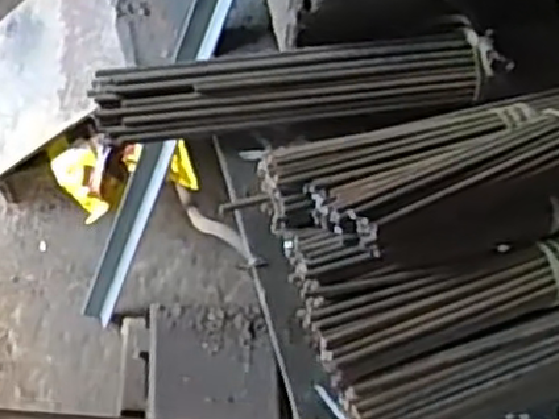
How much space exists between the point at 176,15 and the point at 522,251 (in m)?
0.393

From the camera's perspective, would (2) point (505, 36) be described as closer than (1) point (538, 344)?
No

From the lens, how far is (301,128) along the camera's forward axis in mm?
641

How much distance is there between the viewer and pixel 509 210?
0.625m

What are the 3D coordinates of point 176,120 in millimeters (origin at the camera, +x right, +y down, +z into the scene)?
(-67, -58, 614)

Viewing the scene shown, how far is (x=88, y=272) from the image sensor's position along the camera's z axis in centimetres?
99.4

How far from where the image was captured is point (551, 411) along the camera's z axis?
2.050ft

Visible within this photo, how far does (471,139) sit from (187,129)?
0.600ft

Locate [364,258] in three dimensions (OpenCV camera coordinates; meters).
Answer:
(0.052, 0.031, 0.593)

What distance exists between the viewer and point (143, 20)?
845 mm

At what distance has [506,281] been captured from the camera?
0.612 m

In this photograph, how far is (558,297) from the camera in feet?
2.008

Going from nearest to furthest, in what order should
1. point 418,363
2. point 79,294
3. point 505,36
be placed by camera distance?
point 418,363 → point 505,36 → point 79,294

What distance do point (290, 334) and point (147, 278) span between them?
1.428 feet

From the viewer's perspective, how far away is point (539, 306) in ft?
1.999

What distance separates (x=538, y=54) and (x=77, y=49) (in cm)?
41.9

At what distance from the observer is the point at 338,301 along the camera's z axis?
58.5 centimetres

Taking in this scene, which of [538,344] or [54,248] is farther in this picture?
[54,248]

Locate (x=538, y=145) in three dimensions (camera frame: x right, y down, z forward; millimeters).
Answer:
(162, -40, 609)

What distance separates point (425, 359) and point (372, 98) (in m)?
0.180

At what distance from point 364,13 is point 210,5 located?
17.9cm

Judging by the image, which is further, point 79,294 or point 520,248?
point 79,294

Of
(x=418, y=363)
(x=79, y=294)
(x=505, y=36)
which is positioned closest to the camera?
(x=418, y=363)
